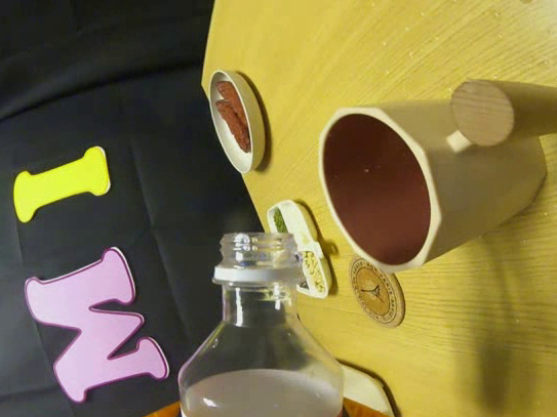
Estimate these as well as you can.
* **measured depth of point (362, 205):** 20.1 cm.
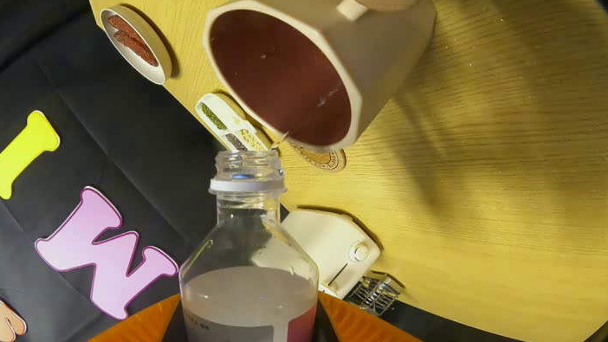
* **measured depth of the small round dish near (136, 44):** 42.4 cm.
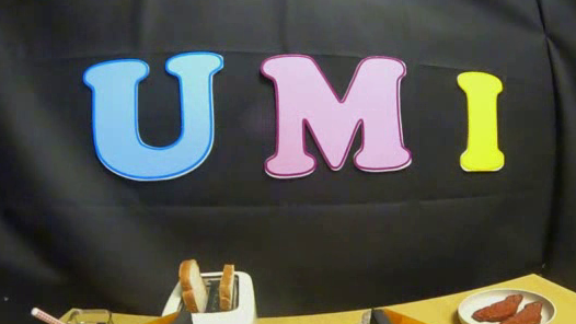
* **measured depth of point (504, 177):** 91.2 cm.
